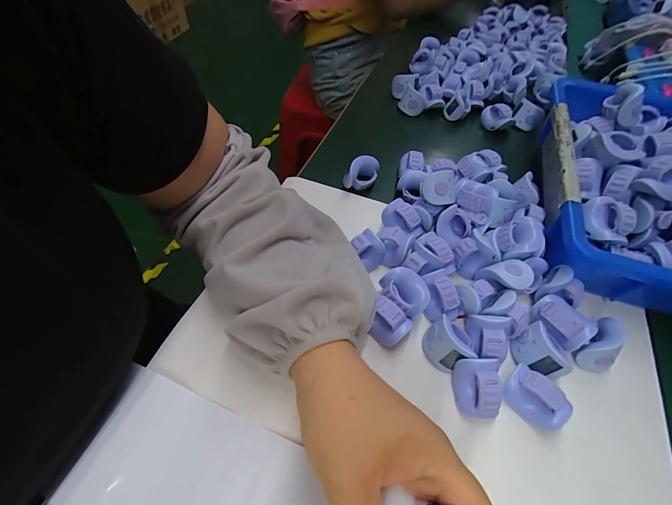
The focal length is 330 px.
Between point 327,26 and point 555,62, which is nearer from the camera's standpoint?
point 555,62

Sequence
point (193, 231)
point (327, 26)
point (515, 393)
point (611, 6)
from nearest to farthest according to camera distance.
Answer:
1. point (515, 393)
2. point (193, 231)
3. point (611, 6)
4. point (327, 26)

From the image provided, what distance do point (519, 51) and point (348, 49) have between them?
1.293ft

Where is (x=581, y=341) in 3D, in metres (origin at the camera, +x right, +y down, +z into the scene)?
(0.184, 0.067, 0.245)

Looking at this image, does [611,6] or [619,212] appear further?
[611,6]

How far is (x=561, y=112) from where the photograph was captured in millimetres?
325

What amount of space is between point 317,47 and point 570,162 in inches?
28.24

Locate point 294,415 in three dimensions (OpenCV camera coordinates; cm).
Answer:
(-2.9, 11.4, 22.9)

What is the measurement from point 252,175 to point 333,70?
2.248 ft

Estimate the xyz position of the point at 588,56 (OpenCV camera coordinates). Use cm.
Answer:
(37.5, -29.1, 48.7)

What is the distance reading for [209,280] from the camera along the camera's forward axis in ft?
0.82

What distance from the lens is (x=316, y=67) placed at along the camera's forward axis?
32.37 inches

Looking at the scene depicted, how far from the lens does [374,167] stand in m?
0.36

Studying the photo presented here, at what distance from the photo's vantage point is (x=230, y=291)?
0.23 meters

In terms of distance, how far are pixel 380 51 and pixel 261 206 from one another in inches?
27.29

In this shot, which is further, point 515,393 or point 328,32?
point 328,32

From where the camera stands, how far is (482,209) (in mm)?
304

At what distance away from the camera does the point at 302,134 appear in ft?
3.19

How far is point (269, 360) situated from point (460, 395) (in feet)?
0.45

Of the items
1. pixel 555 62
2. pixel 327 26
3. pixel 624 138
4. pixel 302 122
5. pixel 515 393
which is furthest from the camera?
pixel 302 122

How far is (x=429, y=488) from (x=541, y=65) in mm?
574

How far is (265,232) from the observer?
0.751 ft

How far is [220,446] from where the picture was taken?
217 mm
